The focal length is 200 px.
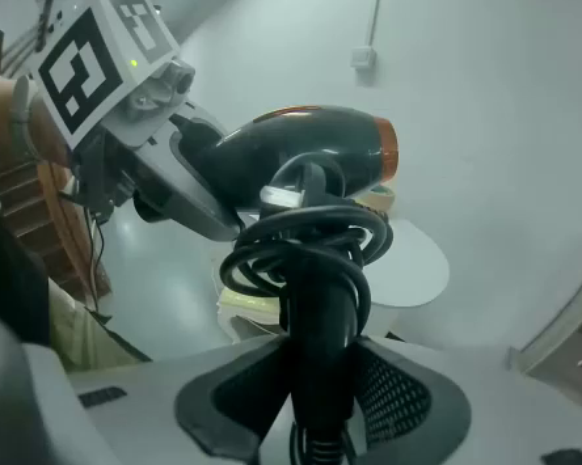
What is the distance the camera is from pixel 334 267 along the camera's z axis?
0.324 ft

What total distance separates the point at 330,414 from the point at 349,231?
0.334ft

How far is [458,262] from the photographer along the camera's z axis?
0.600 meters

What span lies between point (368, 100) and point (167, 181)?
0.898m

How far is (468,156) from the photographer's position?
0.500 meters

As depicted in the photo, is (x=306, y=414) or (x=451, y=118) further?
(x=451, y=118)

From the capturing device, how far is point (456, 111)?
0.485 meters

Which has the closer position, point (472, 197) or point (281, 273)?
point (281, 273)

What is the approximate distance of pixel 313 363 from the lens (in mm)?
91

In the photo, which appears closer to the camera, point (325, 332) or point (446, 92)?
point (325, 332)

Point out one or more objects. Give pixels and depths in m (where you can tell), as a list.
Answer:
- coiled cord (308,233)
- black handle (321,305): 0.096 m

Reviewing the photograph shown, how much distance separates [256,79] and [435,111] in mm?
1173

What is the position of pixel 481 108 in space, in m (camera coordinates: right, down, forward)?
(0.616, -0.443, 0.417)

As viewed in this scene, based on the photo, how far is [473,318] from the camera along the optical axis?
0.572 meters

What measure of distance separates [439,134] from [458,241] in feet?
1.367

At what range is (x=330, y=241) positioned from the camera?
9.9cm

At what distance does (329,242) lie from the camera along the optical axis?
0.326ft

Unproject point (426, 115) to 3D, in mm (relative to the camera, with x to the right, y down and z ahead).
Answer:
(482, -448, 569)
